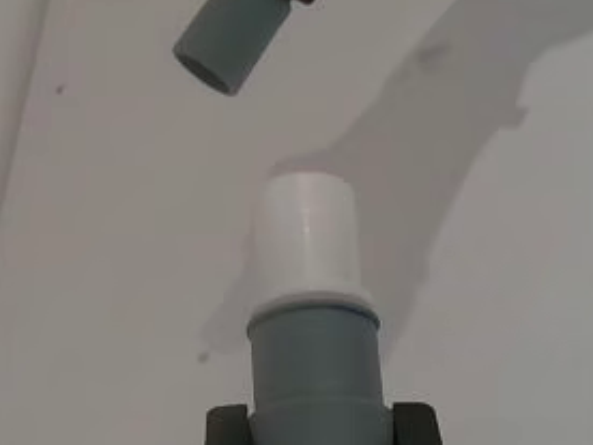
Prompt: How much farther off is pixel (529,74) than pixel (495,338)? [cm]
Response: 6.8

Prompt: Pixel (471,168) and pixel (443,18): distance? [cm]
Response: 9.8

Prompt: Determine whether pixel (164,155) is positioned at a distance of less than 100 cm from the camera.
Response: yes

Prompt: Could you check which is nearer to the camera, pixel (443,18) or pixel (387,282)?
Response: pixel (387,282)

Prompt: How much distance separates the camera from pixel (471,168)? [cm]
Response: 36.2

Prompt: How far from pixel (387,282) is pixel (495,338)? [cm]
Response: 5.5

Prompt: What's the z-distance of pixel (574,213) from the camera? [cm]
Response: 32.7

Prompt: Work out how far pixel (529,74) is from pixel (574,213). [cm]
Response: 7.9

